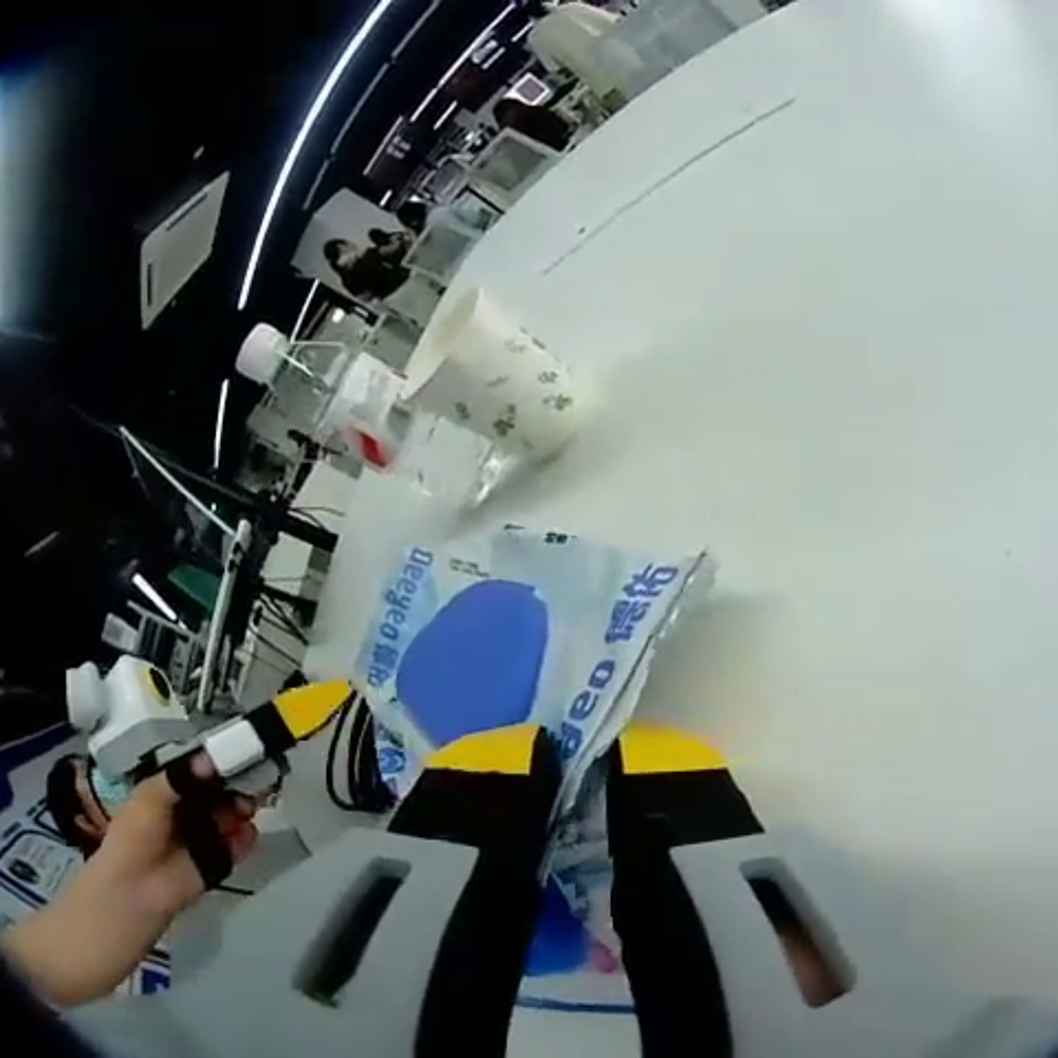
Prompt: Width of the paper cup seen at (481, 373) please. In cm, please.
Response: Around 5.3cm across.

